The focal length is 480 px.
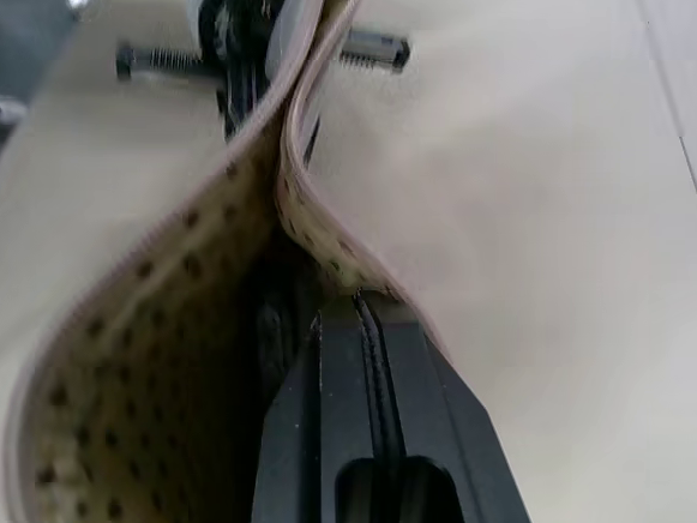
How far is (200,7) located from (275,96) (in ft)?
0.37

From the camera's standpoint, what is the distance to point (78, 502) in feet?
0.24

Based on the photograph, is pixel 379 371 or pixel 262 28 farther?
pixel 262 28

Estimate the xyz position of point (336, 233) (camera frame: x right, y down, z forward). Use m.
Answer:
(-0.002, -0.006, 0.096)

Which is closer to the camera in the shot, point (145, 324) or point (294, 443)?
point (294, 443)

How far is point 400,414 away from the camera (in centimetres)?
6.2

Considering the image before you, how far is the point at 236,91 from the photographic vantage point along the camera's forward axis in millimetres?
173

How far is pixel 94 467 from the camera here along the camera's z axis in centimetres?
7.9

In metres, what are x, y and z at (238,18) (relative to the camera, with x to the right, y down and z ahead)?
(-0.040, -0.088, 0.171)

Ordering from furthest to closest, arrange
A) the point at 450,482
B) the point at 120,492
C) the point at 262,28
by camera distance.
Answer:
the point at 262,28 > the point at 120,492 > the point at 450,482

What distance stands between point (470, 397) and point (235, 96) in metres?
0.14

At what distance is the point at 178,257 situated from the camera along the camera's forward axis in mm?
92

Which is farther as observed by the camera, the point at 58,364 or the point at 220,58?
the point at 220,58

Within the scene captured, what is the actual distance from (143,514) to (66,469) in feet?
0.06

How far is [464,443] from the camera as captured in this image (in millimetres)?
61

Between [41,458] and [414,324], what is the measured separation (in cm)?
6.2

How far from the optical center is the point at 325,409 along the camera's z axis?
0.06 meters

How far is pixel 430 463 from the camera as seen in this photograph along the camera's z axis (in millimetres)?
58

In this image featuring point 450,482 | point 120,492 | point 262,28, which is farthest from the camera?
point 262,28

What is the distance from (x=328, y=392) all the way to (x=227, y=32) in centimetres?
15.6

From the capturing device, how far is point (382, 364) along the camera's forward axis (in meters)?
0.07

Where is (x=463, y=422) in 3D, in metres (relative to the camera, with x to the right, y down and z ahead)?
(0.015, 0.022, 0.063)

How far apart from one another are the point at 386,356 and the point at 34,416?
0.180 ft
